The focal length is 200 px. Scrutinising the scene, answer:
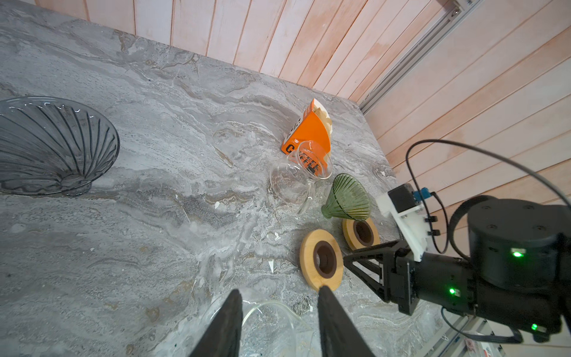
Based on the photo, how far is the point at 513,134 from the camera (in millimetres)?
517

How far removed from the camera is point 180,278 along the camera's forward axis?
0.27m

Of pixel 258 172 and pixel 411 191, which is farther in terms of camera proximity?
pixel 258 172

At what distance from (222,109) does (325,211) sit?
1.010ft

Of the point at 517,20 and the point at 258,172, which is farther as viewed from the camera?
the point at 517,20

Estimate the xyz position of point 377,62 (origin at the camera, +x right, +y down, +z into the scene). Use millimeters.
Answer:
(332, -387, 683)

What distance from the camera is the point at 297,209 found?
41.6 centimetres

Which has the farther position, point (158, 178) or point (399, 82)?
point (399, 82)

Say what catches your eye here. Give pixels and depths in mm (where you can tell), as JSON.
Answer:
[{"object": "dark grey dripper", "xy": [52, 145]}, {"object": "green glass dripper", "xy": [347, 198]}, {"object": "coffee filters", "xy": [324, 119], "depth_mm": 403}, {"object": "clear glass server", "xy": [271, 324]}, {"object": "clear glass jug", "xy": [293, 182]}]

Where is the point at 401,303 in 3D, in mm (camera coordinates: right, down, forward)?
(149, 138, 246)

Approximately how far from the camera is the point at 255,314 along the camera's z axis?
291 millimetres

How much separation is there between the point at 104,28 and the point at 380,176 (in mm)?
754

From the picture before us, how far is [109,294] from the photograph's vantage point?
230 millimetres

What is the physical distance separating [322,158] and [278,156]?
0.340 ft

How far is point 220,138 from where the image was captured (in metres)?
0.40

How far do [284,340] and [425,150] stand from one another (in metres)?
0.69

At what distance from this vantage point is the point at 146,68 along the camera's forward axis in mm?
395

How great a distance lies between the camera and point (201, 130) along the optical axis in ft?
1.28
